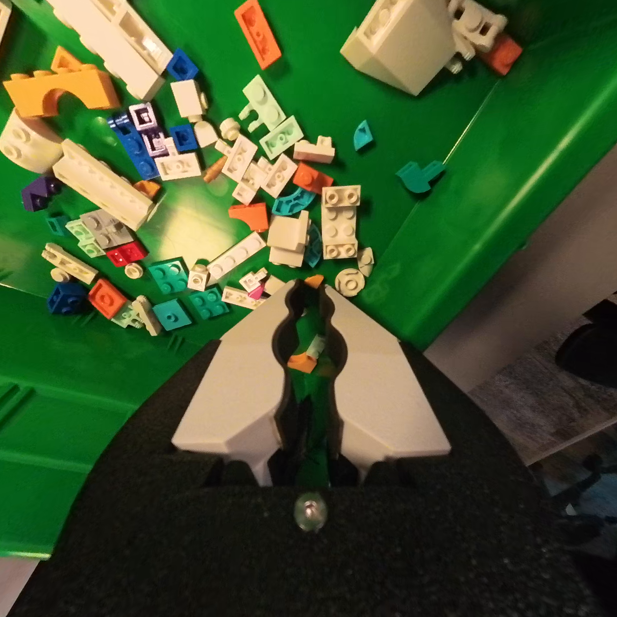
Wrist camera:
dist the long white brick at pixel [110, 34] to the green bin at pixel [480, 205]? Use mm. 135 millimetres or so.
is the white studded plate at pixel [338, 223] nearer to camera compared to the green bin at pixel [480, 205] no
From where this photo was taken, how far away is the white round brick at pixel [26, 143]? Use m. 0.10 metres or so.
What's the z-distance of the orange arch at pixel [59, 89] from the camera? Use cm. 10 centimetres or so.
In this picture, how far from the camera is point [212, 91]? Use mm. I'd say 108 millimetres.
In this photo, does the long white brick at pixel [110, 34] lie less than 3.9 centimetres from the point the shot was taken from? no
